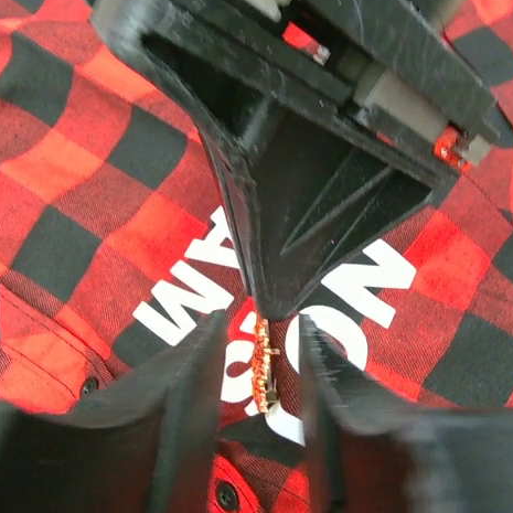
Q1. Where does the bunched-up red-and-black checked flannel shirt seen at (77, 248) sit, left or right, with respect to the gripper?
A1. left

Q2. How much reach is still needed along the approach axis to get level with the bunched-up red-and-black checked flannel shirt (meters)? Digits only.
A2. 0.075

